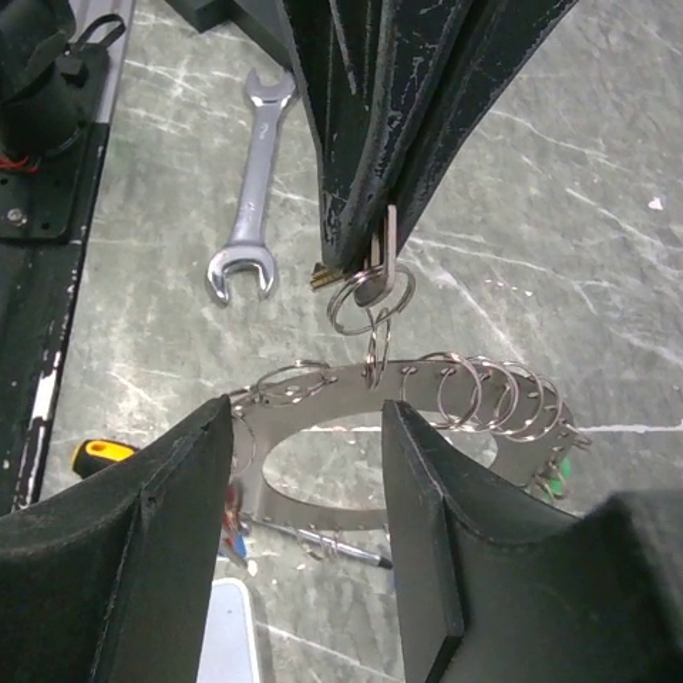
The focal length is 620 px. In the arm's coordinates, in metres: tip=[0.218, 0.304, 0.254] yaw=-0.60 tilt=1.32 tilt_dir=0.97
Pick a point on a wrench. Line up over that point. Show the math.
Wrench: pixel (242, 255)
Where the gripper would land: (314, 548)
Error right in the picture ≈ -0.055 m
Error up in the picture ≈ 0.200 m
Picture right, in the arm's axes = (cos(yaw), sin(yaw)) = (cos(-0.60), sin(-0.60)) = (0.825, -0.565)
Picture up, in the arm's axes = (-sin(yaw), cos(yaw)) = (0.565, 0.825)
Move = error right × picture right + error up × picture up = -0.055 × (0.825, -0.565) + 0.200 × (0.565, 0.825) = (0.068, 0.196) m
New position = tip + move = (0.218, 0.304) + (0.068, 0.196) = (0.286, 0.500) m
Length of the move = √(0.068² + 0.196²) = 0.207 m
Lined up already (within 0.02 m)? 0.207 ≥ 0.02, so no
